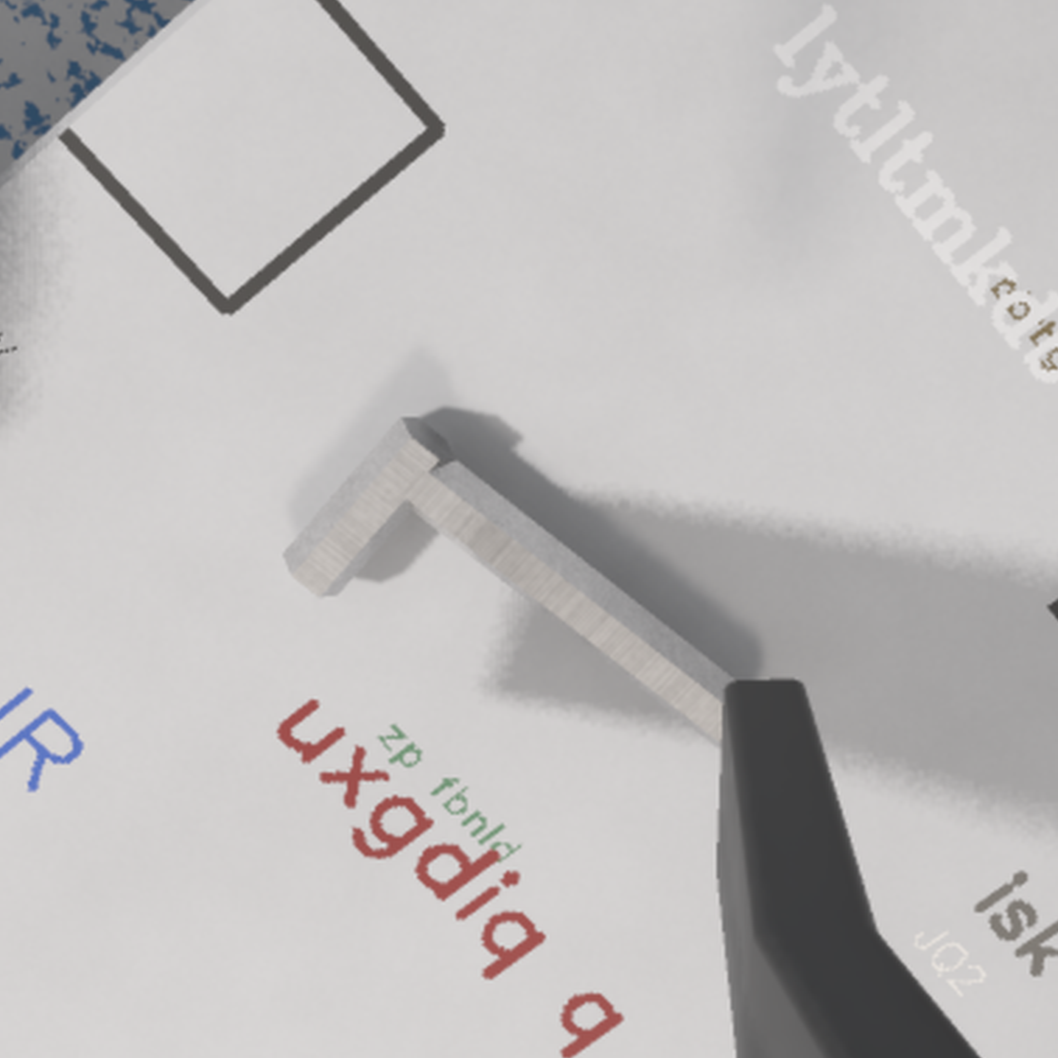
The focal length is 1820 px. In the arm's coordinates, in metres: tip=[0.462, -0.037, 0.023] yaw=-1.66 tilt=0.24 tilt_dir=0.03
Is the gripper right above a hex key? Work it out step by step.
Hex key: at (510, 555)
Going straight down, the gripper lands at: (388, 599)
Gap right in the image ≈ 0.013 m
Gap up in the image ≈ 0.007 m
Image right, in the arm's axes = (cos(yaw), sin(yaw)) = (cos(-1.66), sin(-1.66)) = (-0.089, -0.996)
Image up, in the arm's axes = (-sin(yaw), cos(yaw)) = (0.996, -0.089)
Move = gap right × image right + gap up × image up = 0.013 × (-0.089, -0.996) + 0.007 × (0.996, -0.089) = (0.006, -0.014) m
New position = tip + move = (0.462, -0.037) + (0.006, -0.014) = (0.468, -0.051) m
Distance to move = √(0.006² + (-0.014)²) = 0.015 m
Lined up (within 0.02 m)? 0.015 < 0.02, so yes
